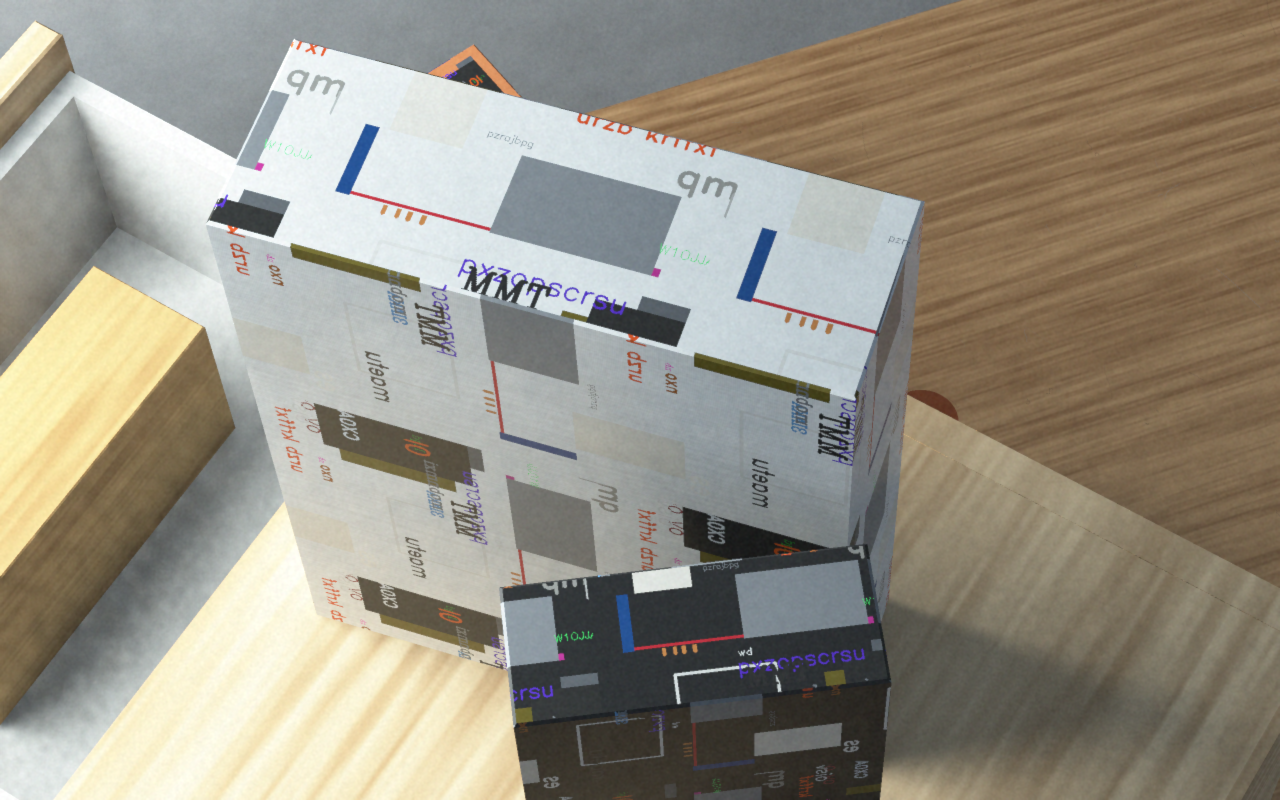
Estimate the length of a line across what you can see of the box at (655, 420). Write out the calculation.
Real size ≈ 19.0 cm
Edges: (230, 310), (898, 483)
Size in pixels = √((898 - 230)² + (483 - 310)²) = 690 px
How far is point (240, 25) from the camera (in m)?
1.550
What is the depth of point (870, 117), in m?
1.458
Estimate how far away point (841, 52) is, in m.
1.478
